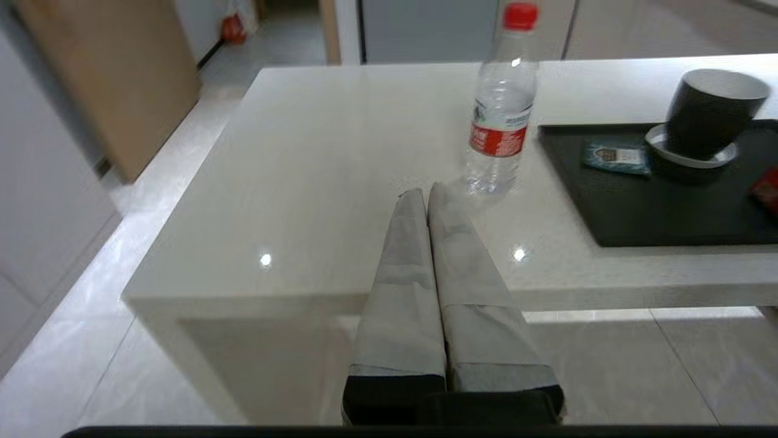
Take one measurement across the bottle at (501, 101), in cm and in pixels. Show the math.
Real size ≈ 6.1 cm
Endpoints: (475, 97), (531, 107)
Size in the image = √((531 - 475)² + (107 - 97)²) = 57 px
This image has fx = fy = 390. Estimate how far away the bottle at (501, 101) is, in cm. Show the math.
Depth = focal length · real size / size in the image = 390 · 6.1 / 57 = 41.7 cm
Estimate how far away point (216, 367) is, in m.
0.492
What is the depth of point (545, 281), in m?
0.388
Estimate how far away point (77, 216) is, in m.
1.524
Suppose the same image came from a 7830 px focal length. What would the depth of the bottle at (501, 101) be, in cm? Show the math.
Depth = focal length · real size / size in the image = 7830 · 6.1 / 57 = 837.9 cm
